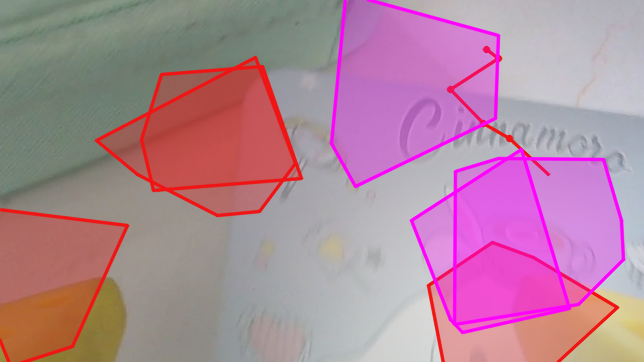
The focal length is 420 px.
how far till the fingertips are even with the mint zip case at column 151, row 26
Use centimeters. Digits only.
5.9
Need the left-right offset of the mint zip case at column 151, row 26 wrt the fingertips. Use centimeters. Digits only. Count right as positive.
-5.0
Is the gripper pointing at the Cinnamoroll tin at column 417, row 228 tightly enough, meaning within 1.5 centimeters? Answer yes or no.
No
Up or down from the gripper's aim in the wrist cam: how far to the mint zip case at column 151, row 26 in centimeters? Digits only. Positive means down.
-4.9
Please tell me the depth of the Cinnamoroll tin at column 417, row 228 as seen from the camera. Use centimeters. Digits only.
12.1
